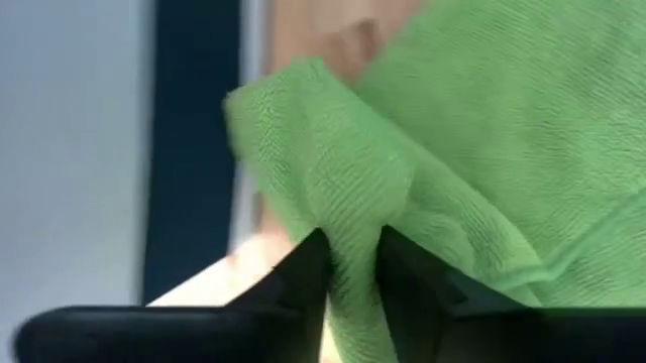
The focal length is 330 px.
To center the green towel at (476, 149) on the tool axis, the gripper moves 5.8cm to the right and 2.0cm up.
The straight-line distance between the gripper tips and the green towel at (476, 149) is 7.7cm.
